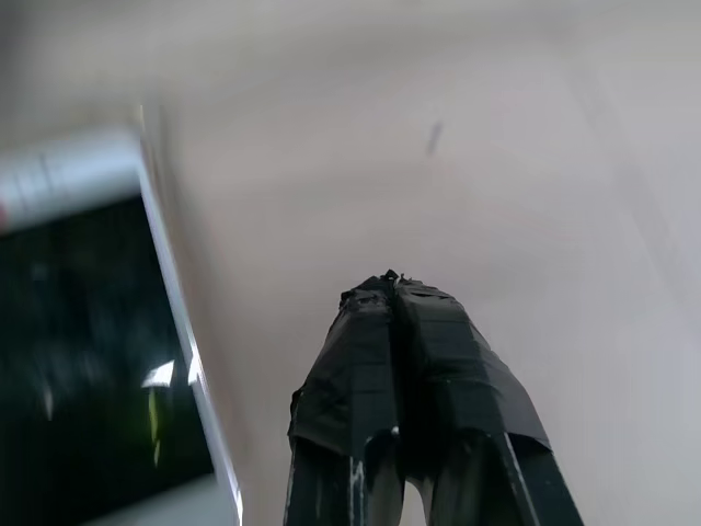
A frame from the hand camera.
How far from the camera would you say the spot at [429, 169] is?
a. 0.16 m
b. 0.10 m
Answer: a.
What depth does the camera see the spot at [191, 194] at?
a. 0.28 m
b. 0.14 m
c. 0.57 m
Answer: b.
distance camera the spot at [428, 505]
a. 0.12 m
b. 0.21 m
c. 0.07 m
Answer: c.
